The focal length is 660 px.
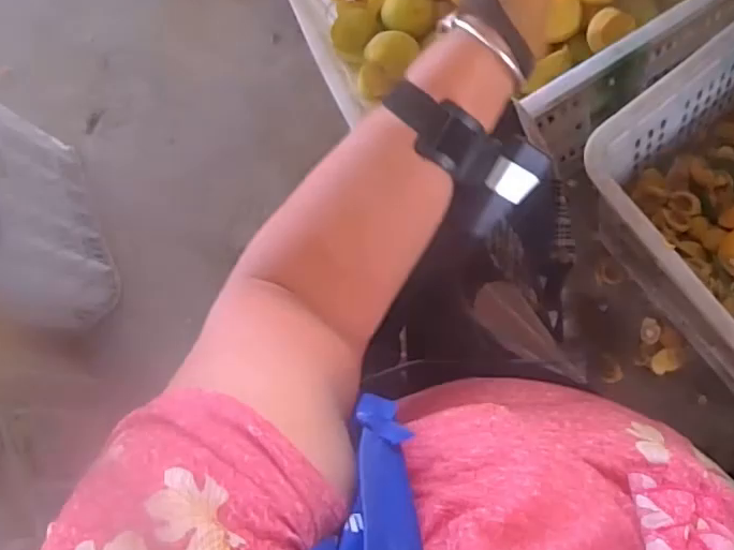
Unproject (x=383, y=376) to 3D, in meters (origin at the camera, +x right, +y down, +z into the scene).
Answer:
(0.010, 0.076, 0.493)

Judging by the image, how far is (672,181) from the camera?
0.689m

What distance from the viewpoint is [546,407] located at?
0.379 metres

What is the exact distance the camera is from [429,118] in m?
0.372

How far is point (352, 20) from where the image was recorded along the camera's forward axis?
2.315ft

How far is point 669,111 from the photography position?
0.589 meters

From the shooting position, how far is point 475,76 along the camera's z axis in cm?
37.5

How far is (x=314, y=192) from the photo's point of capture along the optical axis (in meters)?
0.374

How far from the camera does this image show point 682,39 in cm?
63.7

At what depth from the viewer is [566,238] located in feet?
1.728
